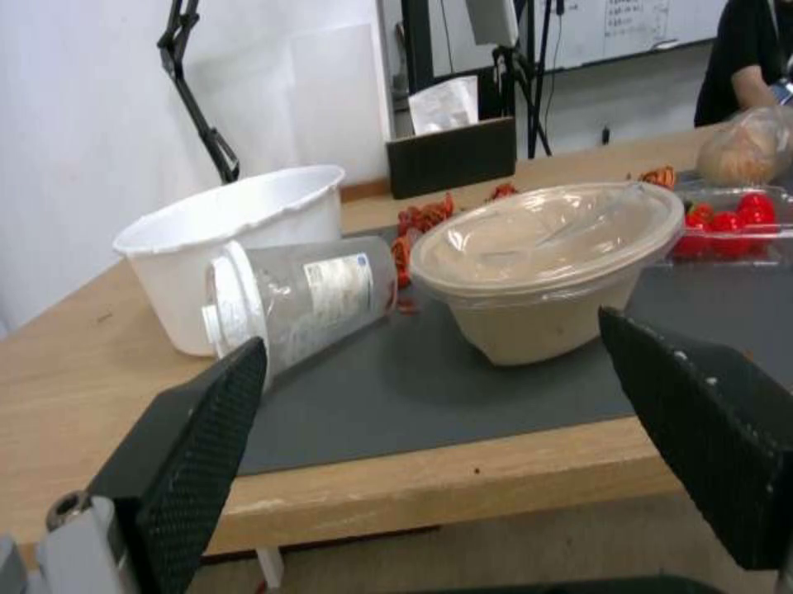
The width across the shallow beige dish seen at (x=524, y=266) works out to sixteen centimetres.
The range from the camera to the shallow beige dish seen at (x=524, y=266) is twenty-four centimetres.
